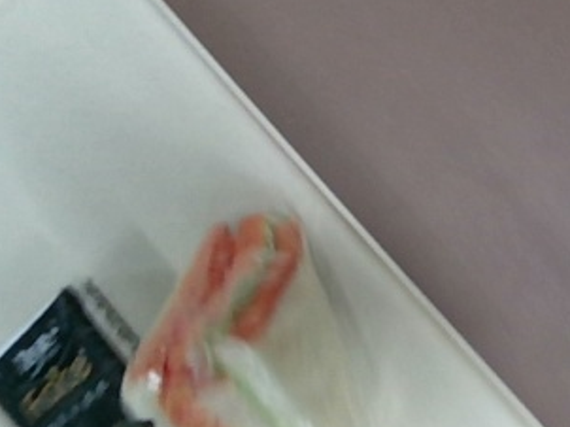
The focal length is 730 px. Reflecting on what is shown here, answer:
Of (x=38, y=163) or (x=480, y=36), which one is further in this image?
(x=38, y=163)

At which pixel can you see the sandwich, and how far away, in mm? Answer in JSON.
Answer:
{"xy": [253, 380], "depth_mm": 302}

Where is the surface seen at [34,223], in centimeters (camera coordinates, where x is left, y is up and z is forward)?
(11.3, -0.4, 36.2)

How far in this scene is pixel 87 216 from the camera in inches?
14.06

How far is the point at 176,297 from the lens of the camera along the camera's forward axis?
32.3 centimetres

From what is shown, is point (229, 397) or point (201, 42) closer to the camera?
point (229, 397)

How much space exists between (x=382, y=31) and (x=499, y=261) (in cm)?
12.0

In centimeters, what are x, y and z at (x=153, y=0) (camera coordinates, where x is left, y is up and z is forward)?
(6.1, 10.1, 35.5)

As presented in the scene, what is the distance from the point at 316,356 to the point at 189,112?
0.13m

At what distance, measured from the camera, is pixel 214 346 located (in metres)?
0.30

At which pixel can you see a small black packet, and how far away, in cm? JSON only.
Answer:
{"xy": [55, 376], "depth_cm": 32.7}

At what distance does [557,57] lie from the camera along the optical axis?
12.52 inches

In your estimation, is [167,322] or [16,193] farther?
[16,193]

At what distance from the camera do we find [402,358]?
0.33 metres

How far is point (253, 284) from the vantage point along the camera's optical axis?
309 millimetres

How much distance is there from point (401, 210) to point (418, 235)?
14mm

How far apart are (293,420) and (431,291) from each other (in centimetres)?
8.1

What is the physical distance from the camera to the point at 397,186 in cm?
33.1

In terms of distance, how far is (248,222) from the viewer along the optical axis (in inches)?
13.21
